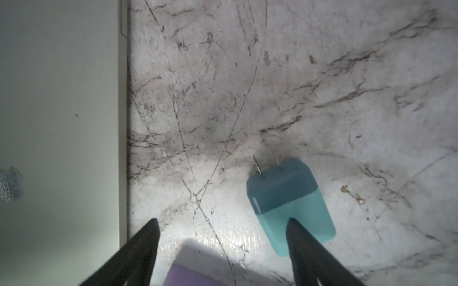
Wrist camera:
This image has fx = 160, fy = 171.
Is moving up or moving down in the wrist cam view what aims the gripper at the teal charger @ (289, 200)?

up

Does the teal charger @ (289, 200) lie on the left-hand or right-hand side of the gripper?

right

